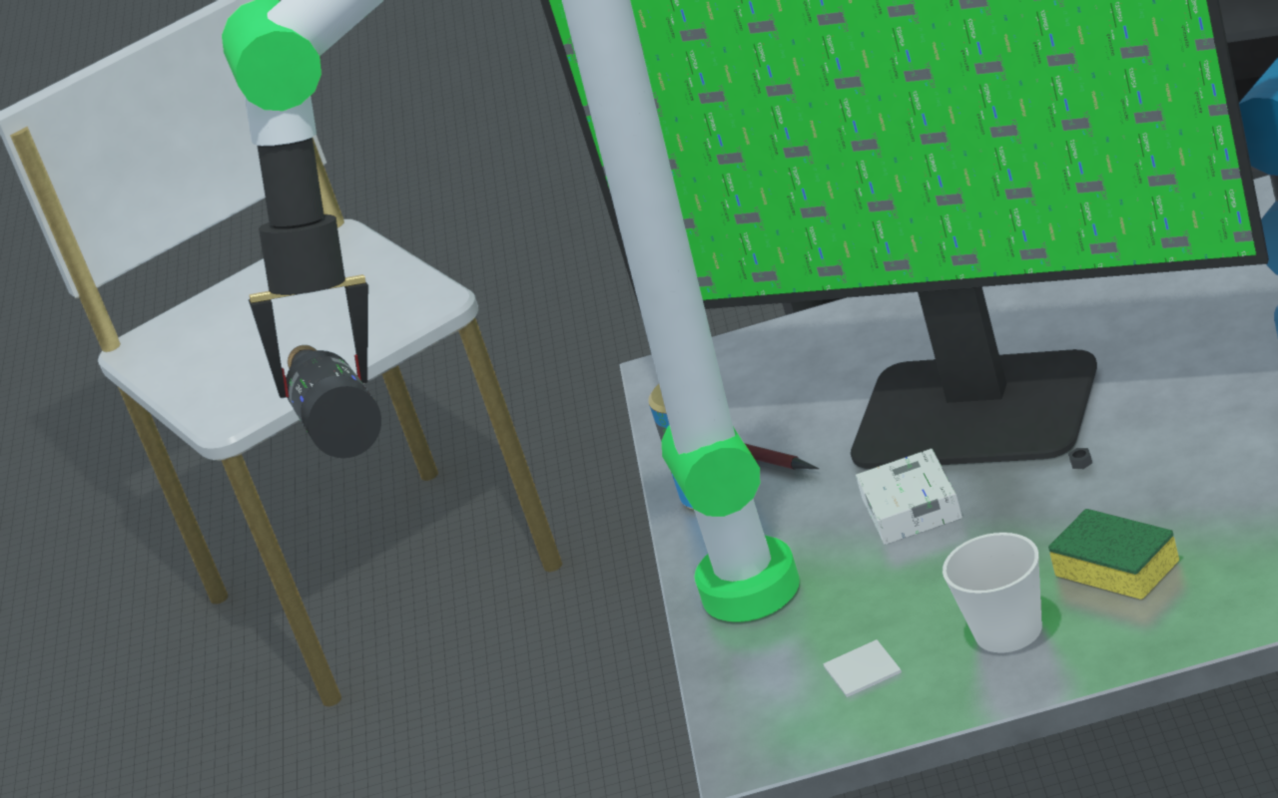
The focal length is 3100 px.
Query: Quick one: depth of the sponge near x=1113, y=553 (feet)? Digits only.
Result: 8.8
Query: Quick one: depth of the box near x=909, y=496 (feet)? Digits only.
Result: 9.3
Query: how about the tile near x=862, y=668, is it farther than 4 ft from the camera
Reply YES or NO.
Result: YES
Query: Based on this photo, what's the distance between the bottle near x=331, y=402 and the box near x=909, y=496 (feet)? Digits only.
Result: 2.0
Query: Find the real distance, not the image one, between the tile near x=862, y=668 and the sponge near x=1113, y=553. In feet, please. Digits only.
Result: 0.8
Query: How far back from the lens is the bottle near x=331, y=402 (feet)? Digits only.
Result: 8.2
